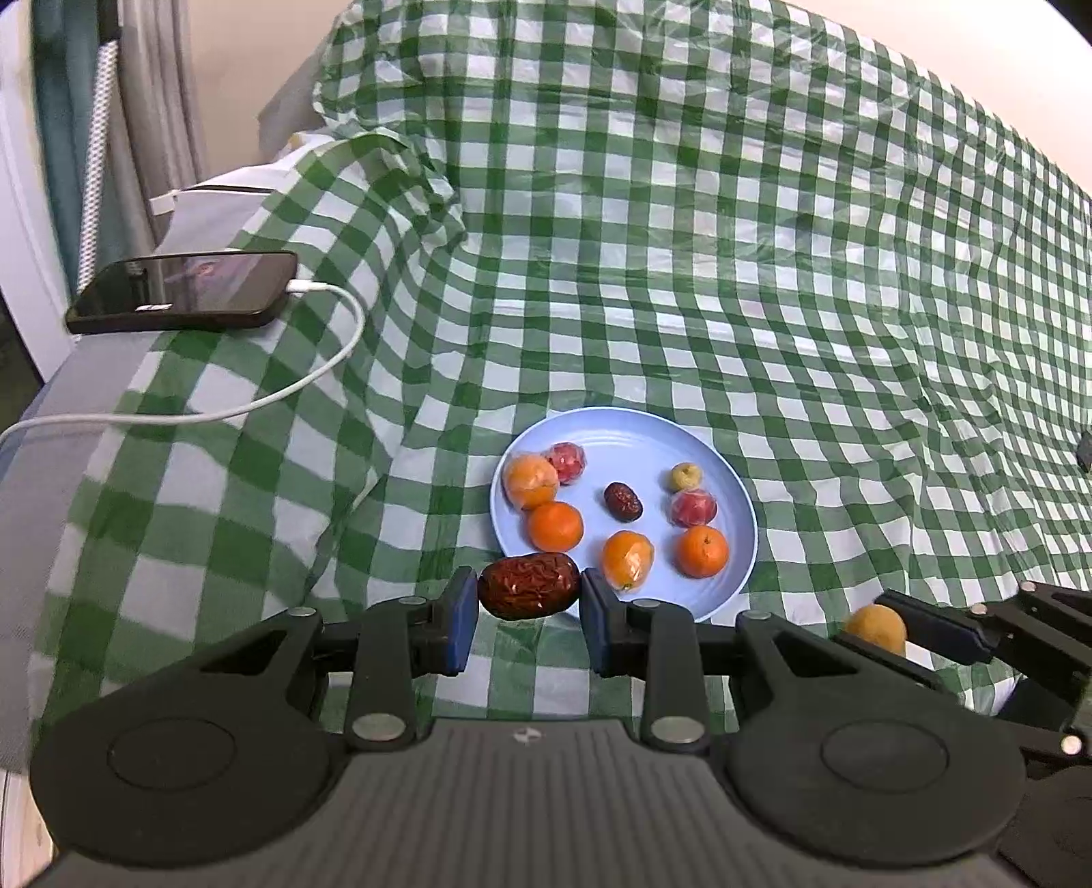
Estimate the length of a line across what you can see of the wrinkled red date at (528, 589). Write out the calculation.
Physical size ≈ 1.7 cm
Edges: (524, 556), (533, 617)
Apparent size = √((533 − 524)² + (617 − 556)²) = 62 px
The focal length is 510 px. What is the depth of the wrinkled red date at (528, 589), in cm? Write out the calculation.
Depth = focal length × physical size / apparent size = 510 × 1.7 / 62 = 14.0 cm
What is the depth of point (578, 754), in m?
0.055
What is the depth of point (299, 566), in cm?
21.8
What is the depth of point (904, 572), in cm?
32.9
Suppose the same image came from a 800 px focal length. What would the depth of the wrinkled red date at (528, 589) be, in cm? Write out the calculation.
Depth = focal length × physical size / apparent size = 800 × 1.7 / 62 = 21.9 cm
